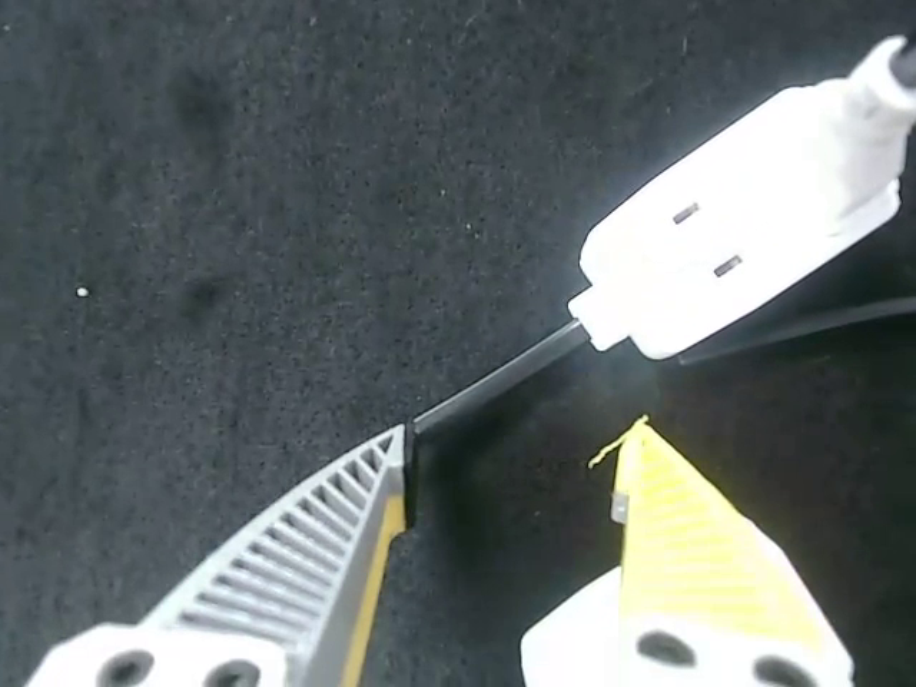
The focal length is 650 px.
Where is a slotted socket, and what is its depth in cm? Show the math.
Position in the image: (716, 238)
Edge pixels: (713, 136), (806, 275)
Apparent span = √((806 - 713)² + (275 - 136)²) = 167 px
Physical span ≈ 3.0 cm
Distance from the camera = focal length × physical span / apparent span = 650 × 3.0 / 167 = 11.7 cm
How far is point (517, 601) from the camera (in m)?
0.134
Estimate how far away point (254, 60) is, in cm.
15.2
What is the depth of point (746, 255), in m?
0.116
